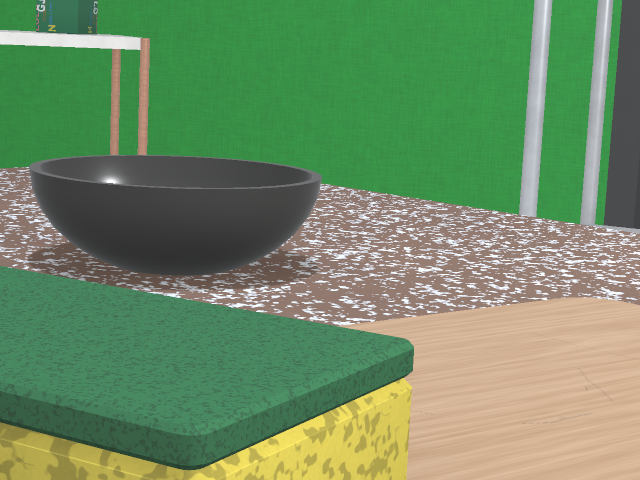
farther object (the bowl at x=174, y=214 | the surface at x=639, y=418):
the bowl at x=174, y=214
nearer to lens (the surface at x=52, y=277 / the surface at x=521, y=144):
the surface at x=52, y=277
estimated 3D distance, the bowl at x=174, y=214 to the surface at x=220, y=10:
291 centimeters
